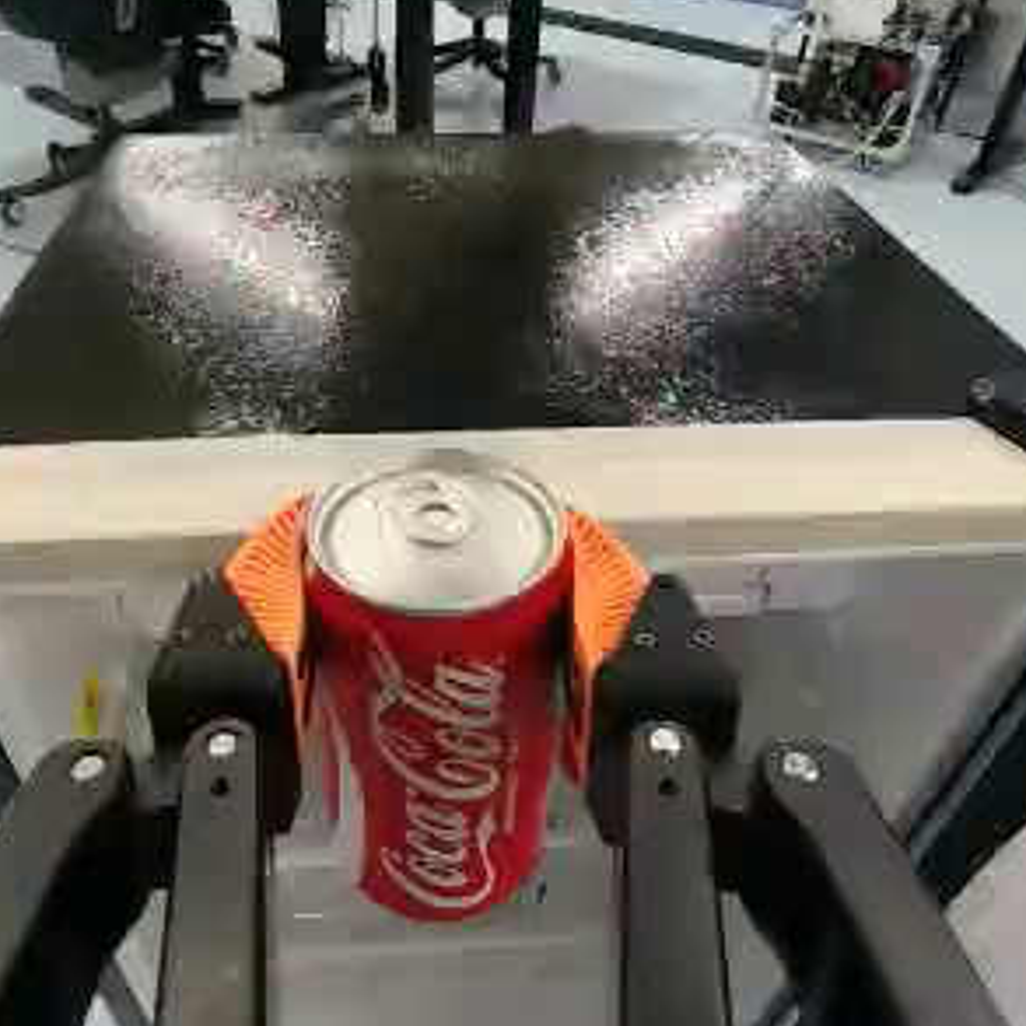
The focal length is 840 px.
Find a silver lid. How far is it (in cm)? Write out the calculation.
Pixel: (449, 530)
Opposite edges: (309, 532), (562, 532)
Span in pixels = 562 - 309 = 253 px
True span: about 5.3 cm
Distance from the camera = focal length * true span / span in pixels = 840 * 5.3 / 253 = 17.6 cm
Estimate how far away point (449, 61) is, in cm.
342.2
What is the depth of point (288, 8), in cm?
328.8
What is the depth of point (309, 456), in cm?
30.2
